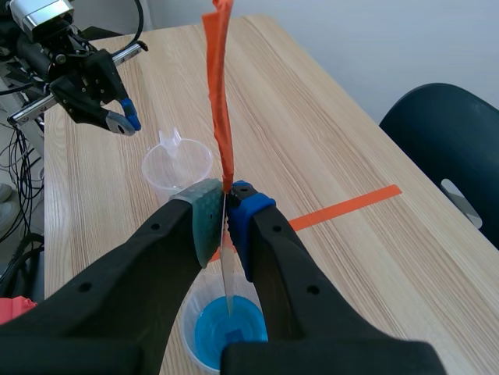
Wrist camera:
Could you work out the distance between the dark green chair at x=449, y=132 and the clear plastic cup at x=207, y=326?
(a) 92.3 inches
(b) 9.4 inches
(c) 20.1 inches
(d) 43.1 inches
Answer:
c
